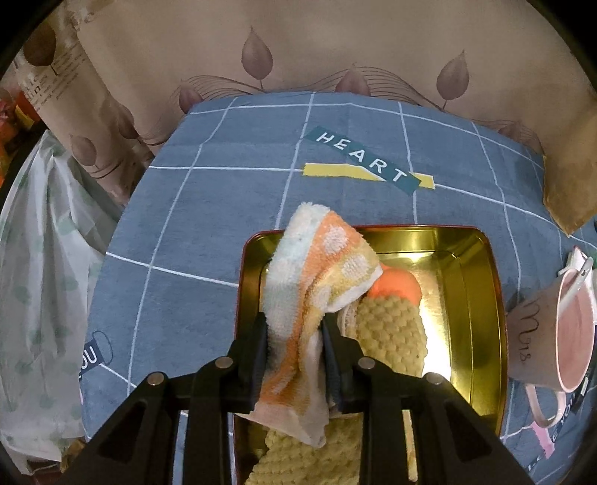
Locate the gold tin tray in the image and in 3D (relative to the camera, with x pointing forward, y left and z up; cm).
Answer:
[481,291], at (12.5, -13.7, -2.5)

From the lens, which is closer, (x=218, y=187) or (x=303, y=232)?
(x=303, y=232)

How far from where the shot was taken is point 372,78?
0.232m

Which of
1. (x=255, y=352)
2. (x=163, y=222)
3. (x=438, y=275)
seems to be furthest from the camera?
(x=163, y=222)

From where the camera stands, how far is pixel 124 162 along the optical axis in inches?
15.40

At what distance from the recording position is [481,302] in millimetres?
125

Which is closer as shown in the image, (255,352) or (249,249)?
(255,352)

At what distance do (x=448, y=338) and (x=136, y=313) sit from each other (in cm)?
28.2

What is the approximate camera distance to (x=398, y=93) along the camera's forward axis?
0.244 meters

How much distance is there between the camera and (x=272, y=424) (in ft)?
0.277

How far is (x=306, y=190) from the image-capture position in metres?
0.209

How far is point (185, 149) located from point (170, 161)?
0.026m

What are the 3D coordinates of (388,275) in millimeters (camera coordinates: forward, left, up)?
(135, -59, -12)

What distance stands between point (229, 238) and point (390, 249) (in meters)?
0.137

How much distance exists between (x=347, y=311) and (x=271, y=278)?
0.139 feet

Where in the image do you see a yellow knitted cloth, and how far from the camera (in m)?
(392, 336), 0.107 m

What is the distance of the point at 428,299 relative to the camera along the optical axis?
0.156 metres

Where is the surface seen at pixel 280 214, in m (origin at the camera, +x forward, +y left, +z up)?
(0.204, 0.012, 0.038)

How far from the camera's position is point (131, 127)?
0.363 meters

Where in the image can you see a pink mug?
(556, 328)
